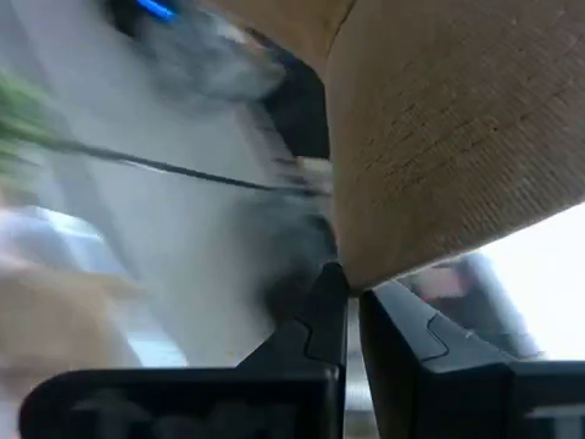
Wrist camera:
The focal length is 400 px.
> How much distance separates the camera from the point at [468, 238]? Use a full sentence.
Relative to the camera, the point at [468, 238] sits at a depth of 3.0 inches.
> Give the depth of the point at [569, 83] relative to the camera. Use a full sentence.
From the lens, the point at [569, 83] is about 2.7 inches away.
> what is distance between the point at [569, 83] and the point at [468, 238]
Use a full sentence.
In the real scene, the point at [569, 83] and the point at [468, 238] are separated by 1.3 inches, point to point.
> For the point at [422, 418] and the point at [579, 393], how much farther from the camera is the first? Use a full sentence.
Relative to the point at [579, 393], the point at [422, 418] is further back by 1.0 inches.
> When you look at this photo, can you tell me which of the two, the point at [301, 321] or the point at [346, 257], is positioned farther away from the camera that took it? Use a full sentence.
Comparing how far the point at [301, 321] and the point at [346, 257] are from the camera, the farther is the point at [346, 257].
> The point at [361, 314] is how far from the camera? Use a full sentence.
The z-distance from the camera to the point at [361, 314] is 3.6 inches.
